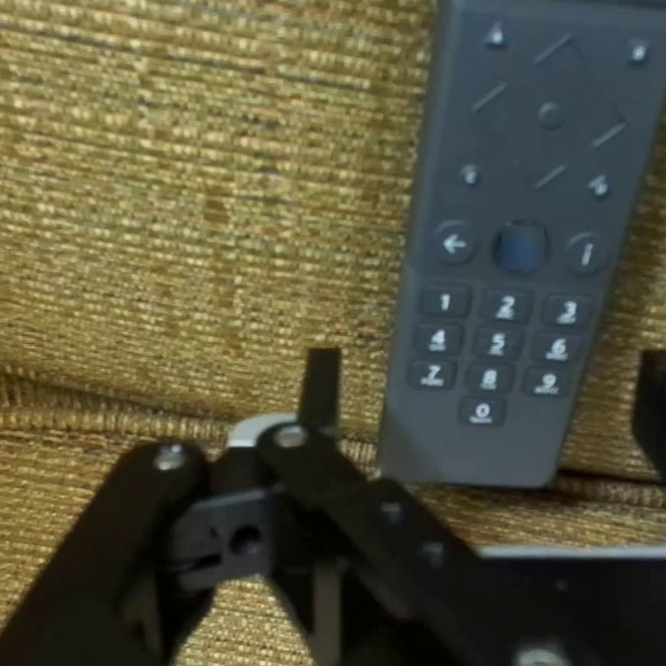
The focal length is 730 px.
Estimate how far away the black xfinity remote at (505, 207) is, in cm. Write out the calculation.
True size: about 4.3 cm
Edges: (413, 195), (627, 225)
Apparent size = sqrt((627 - 413)^2 + (225 - 195)^2) = 216 px
Depth = focal length * true size / apparent size = 730 * 4.3 / 216 = 14.5 cm
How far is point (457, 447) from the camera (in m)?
0.172
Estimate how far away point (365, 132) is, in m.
0.154
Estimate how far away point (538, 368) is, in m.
0.161
